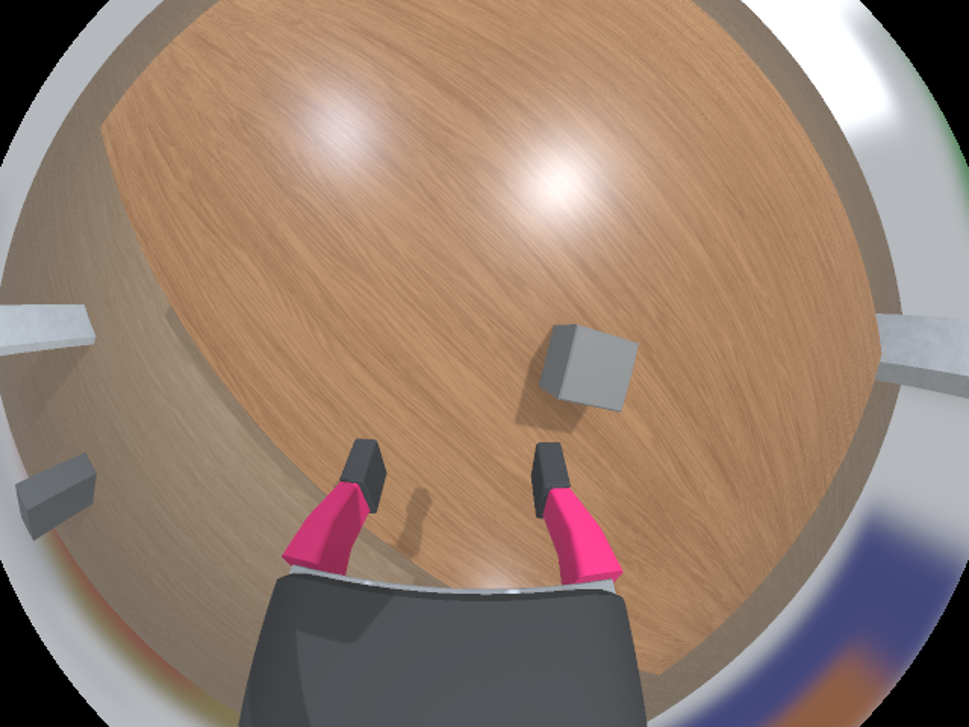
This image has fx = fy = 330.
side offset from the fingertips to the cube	right by 8.0 centimeters
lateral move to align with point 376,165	left by 8.0 centimeters
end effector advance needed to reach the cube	9.5 centimeters
